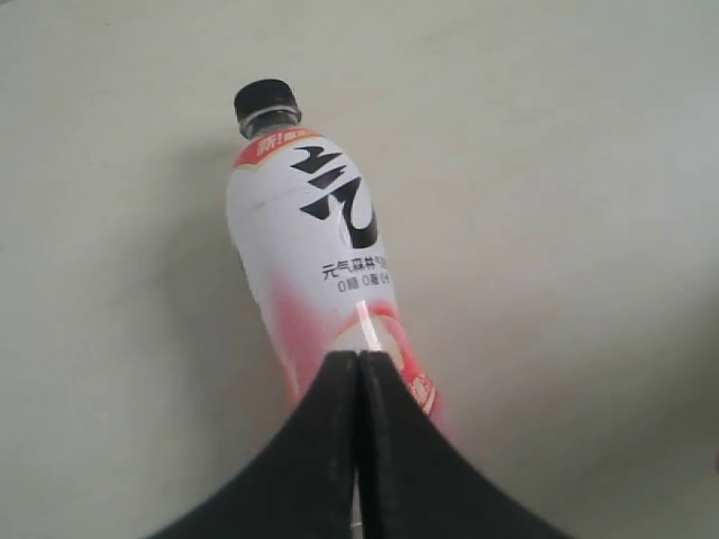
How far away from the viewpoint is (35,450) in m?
0.260

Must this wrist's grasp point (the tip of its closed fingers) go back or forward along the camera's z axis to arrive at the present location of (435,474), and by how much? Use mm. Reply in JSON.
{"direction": "back", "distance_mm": 47}

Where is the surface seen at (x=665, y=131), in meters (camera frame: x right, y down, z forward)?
(0.173, -0.063, 0.313)

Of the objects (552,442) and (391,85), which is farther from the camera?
(391,85)

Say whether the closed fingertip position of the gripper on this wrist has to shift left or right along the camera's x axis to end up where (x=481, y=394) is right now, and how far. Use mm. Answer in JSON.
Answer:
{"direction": "right", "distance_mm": 59}

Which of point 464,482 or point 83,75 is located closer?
point 464,482

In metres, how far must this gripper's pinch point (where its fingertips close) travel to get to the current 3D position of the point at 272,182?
0.128

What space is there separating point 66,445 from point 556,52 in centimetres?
33.3

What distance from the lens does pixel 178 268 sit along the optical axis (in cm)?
28.6

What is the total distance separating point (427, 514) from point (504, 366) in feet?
0.732

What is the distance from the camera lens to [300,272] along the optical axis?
21.8cm

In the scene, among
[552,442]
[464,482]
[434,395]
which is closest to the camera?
[464,482]

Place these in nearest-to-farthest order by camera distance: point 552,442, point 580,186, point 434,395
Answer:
point 434,395 < point 552,442 < point 580,186

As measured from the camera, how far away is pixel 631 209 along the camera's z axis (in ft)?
0.983

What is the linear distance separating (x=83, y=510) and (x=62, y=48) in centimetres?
25.0

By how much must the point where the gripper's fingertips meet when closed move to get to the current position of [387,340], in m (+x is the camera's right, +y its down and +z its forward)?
(0.010, 0.006, 0.098)

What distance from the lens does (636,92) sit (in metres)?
0.320

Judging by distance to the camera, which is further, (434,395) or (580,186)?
(580,186)

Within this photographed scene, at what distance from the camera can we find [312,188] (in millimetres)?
226

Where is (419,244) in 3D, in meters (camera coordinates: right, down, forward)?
(0.033, 0.000, 0.292)

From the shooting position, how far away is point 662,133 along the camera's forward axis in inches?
12.33

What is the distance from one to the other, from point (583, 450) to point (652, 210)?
0.132m

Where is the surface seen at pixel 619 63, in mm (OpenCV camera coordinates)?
(153, -106, 326)

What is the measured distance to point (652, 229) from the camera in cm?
29.6

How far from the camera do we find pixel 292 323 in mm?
218

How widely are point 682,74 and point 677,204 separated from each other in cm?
8.2

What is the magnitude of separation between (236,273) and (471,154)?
14.3 centimetres
